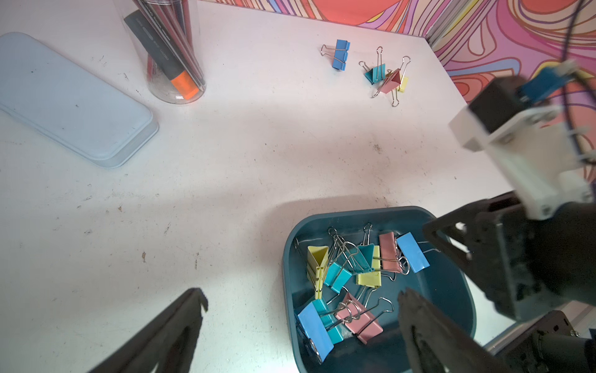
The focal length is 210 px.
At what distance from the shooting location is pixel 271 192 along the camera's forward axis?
316 mm

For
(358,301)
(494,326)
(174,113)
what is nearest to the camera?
(358,301)

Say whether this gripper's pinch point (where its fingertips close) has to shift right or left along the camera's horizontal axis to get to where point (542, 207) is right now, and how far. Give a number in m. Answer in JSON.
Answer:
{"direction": "right", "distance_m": 0.148}

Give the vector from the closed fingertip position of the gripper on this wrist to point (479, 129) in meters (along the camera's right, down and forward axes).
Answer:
(0.137, -0.089, 0.063)

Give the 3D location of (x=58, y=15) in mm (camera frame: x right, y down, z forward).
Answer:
(-378, -246, 327)

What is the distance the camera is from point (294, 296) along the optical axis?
265mm

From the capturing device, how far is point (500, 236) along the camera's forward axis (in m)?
0.14

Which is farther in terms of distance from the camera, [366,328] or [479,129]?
[366,328]

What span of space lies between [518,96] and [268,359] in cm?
31.6

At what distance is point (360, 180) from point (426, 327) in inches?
12.25

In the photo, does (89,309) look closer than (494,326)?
Yes

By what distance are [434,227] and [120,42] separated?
51.7cm

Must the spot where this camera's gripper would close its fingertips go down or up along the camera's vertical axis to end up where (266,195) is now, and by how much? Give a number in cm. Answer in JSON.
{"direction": "up", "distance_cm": 3.4}

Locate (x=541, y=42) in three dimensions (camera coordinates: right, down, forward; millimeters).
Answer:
(586, -319, 502)

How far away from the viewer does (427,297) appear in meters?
0.32

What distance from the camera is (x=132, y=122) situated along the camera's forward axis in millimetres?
264

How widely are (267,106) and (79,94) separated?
248mm

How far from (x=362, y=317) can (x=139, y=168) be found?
1.108ft

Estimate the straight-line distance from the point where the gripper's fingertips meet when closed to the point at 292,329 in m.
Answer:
0.13

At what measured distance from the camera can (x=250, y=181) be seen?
313 millimetres

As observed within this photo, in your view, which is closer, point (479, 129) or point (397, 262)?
point (479, 129)

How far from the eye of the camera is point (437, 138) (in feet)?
1.61

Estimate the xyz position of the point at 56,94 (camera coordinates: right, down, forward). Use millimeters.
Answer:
(-293, -101, 250)

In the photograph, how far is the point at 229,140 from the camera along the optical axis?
0.33m

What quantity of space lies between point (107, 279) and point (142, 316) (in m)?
0.05

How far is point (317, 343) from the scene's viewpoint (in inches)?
8.91

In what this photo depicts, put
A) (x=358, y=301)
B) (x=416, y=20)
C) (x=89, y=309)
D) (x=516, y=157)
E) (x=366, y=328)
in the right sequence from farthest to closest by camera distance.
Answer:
(x=416, y=20), (x=358, y=301), (x=366, y=328), (x=89, y=309), (x=516, y=157)
